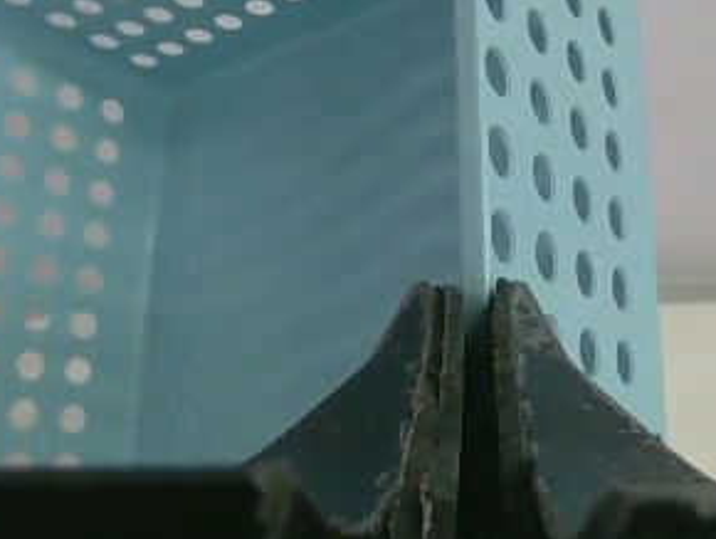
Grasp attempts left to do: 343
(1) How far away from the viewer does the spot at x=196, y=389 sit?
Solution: 280 millimeters
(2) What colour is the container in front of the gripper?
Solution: Light blue
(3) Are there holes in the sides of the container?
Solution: Yes, some of the container's sides have rows of holes.
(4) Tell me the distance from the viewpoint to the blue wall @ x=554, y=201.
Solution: 170 millimeters
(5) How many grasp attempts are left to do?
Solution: There are 343 grasp attempts left to do.
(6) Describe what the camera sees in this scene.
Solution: Two dark, worn gripper fingers point up from the bottom of the view, close to the edge of a light blue container. The container has rows of round holes in some of its sides, and a pale background shows at the right.
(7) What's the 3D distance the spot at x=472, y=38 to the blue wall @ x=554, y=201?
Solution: 34 millimeters
